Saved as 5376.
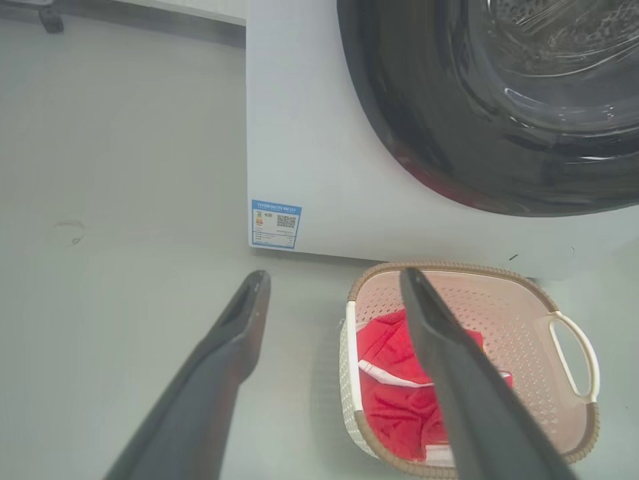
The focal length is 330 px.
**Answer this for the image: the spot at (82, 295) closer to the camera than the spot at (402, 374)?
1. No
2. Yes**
1. No

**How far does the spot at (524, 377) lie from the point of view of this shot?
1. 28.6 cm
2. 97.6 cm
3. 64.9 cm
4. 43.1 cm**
4. 43.1 cm

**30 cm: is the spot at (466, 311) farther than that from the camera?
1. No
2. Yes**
2. Yes

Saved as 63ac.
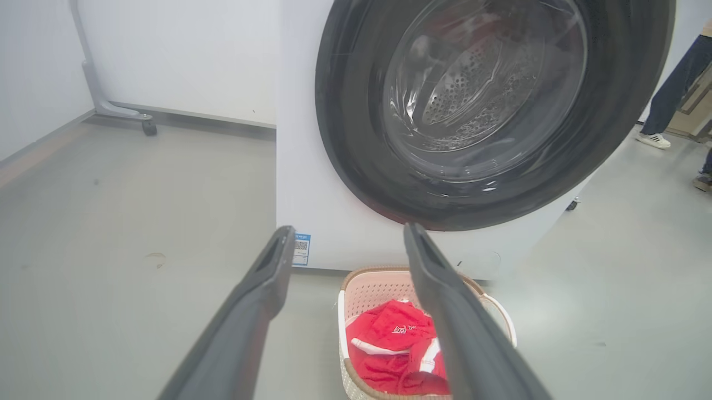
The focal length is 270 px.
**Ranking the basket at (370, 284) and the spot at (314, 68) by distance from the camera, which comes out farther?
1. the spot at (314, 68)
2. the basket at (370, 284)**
2. the basket at (370, 284)

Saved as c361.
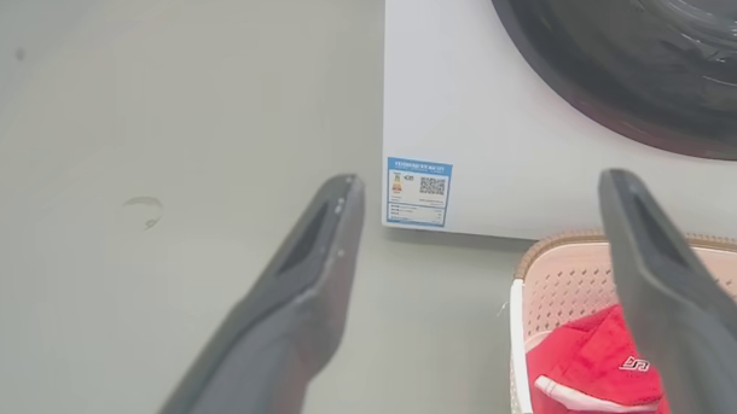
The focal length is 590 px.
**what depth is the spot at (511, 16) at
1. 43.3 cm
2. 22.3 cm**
1. 43.3 cm

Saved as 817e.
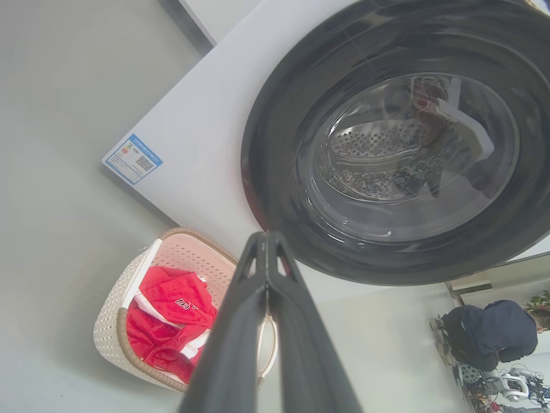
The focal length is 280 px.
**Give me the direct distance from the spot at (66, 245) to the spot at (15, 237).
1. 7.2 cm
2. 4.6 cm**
1. 7.2 cm

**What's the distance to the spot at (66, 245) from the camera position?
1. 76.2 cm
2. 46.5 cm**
2. 46.5 cm

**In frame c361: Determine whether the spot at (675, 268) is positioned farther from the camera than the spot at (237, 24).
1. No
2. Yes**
1. No

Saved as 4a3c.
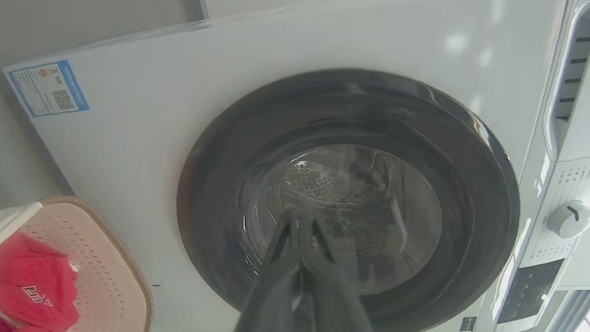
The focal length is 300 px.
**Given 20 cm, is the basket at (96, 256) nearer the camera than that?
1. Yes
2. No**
2. No

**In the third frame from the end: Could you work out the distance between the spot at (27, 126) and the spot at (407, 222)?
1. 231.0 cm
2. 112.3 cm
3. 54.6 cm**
3. 54.6 cm

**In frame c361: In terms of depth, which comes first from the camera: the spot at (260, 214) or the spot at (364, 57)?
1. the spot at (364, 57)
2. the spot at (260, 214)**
2. the spot at (260, 214)

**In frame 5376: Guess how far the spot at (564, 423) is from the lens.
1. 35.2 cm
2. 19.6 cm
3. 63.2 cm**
1. 35.2 cm

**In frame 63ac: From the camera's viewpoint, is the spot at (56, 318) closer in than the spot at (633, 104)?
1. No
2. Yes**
1. No

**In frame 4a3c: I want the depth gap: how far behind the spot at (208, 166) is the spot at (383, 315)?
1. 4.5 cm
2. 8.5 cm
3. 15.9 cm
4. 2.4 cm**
2. 8.5 cm

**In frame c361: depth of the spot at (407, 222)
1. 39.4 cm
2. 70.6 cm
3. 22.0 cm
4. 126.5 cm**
2. 70.6 cm

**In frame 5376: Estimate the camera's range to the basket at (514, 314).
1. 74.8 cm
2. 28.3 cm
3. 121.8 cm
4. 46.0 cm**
4. 46.0 cm

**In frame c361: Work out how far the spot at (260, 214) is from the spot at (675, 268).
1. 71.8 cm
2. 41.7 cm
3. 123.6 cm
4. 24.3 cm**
1. 71.8 cm

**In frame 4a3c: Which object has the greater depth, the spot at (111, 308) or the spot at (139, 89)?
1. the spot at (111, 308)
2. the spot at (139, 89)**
1. the spot at (111, 308)

